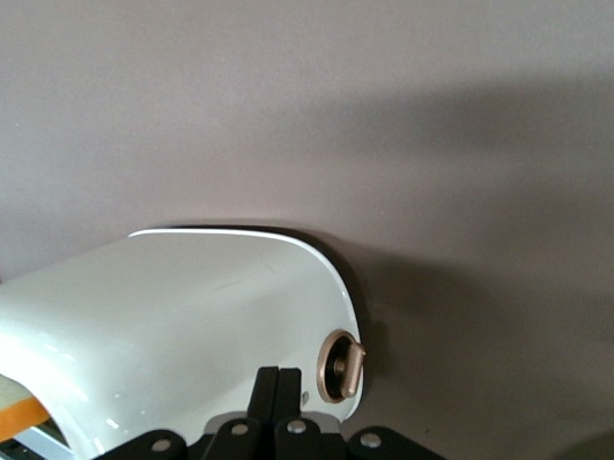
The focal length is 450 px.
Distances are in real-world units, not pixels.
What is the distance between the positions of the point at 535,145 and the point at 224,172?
7.78 inches

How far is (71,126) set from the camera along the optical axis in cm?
40.7

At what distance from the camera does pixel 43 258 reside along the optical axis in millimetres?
514

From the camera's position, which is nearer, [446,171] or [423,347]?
[446,171]

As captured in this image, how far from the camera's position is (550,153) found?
0.651 ft

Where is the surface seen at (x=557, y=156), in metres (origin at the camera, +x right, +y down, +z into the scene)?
(0.113, -0.033, 0.197)

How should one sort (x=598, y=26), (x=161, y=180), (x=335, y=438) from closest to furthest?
(x=335, y=438) → (x=598, y=26) → (x=161, y=180)

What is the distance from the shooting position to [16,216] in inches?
20.59

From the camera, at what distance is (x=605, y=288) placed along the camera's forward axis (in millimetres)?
201

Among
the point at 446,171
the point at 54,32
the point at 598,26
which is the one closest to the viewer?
the point at 598,26

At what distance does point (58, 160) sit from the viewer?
0.435m

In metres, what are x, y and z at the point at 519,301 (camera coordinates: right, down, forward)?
(0.108, 0.036, 0.225)

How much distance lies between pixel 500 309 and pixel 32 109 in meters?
0.452

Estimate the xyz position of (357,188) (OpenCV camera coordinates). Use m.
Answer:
(0.030, -0.024, 0.259)

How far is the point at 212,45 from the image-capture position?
0.289 meters

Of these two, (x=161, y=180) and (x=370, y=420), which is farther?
(x=161, y=180)

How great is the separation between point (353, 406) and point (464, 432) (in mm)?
68

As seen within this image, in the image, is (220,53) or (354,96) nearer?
(354,96)

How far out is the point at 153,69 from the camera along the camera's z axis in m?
0.326

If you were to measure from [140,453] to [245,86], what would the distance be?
233 mm

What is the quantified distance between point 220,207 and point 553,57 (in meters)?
0.226

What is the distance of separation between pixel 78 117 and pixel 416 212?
319 millimetres

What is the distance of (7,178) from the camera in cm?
51.0
